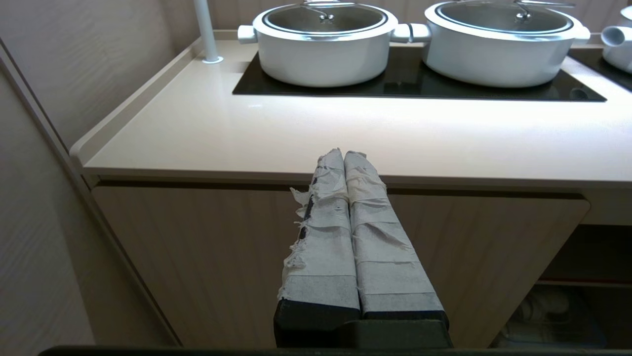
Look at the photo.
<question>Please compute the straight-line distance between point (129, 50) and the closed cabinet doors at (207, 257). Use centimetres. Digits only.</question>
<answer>48.6</answer>
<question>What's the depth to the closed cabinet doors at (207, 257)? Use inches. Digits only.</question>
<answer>24.3</answer>
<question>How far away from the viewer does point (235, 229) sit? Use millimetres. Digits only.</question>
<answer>565</answer>
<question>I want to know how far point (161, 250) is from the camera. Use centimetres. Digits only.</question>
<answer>60.9</answer>
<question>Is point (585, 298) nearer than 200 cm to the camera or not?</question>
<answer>yep</answer>
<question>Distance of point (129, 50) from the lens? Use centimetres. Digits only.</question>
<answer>70.2</answer>
